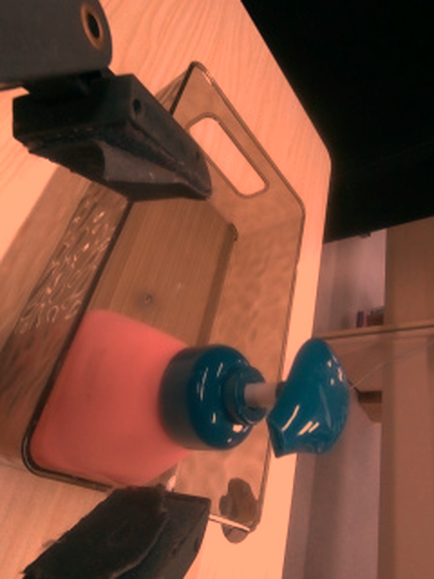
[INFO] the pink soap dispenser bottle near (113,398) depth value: 14 cm
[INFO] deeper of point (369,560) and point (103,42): Point (369,560)
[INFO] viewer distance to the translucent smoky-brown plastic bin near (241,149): 31 cm
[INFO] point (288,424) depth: 10 cm
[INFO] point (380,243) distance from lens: 295 cm
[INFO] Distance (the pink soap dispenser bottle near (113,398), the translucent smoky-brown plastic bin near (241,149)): 24 cm
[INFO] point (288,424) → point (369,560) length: 237 cm
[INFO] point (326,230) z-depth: 149 cm
